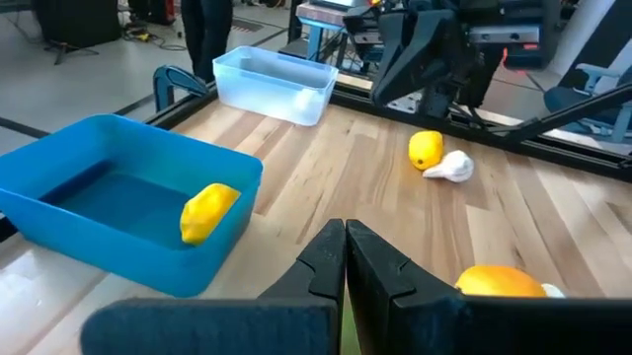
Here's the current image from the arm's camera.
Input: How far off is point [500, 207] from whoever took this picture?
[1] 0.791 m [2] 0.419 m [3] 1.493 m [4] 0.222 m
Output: [2] 0.419 m
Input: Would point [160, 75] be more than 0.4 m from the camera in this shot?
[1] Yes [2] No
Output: [1] Yes
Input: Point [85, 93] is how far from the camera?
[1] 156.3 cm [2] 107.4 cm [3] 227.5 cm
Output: [3] 227.5 cm
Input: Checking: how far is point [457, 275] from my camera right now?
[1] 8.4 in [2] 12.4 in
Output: [2] 12.4 in
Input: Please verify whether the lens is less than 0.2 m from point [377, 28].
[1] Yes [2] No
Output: [2] No
